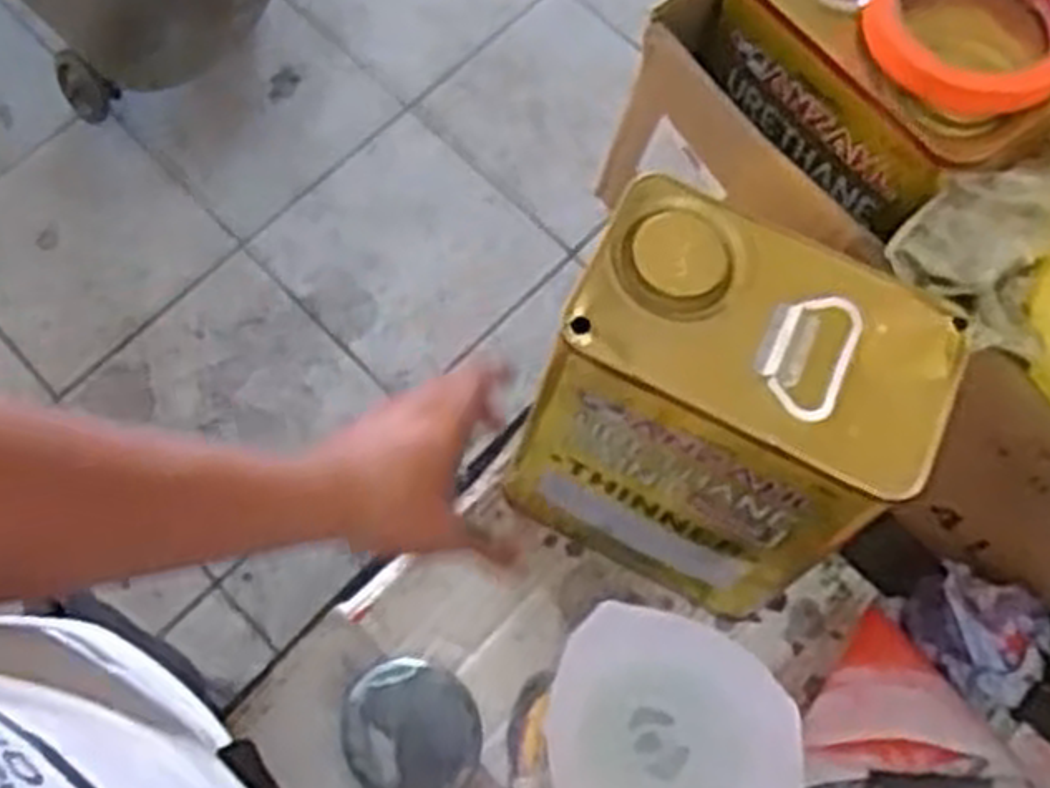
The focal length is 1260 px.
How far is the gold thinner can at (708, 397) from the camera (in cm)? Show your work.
Opposite edges: (560, 317), (930, 477)
True size ~ 21.2 cm
Size in the image = sqrt((930 - 560)**2 + (477 - 317)**2) = 403 px
Distance from the camera = focal length * true size / size in the image = 1260 * 21.2 / 403 = 66.3 cm
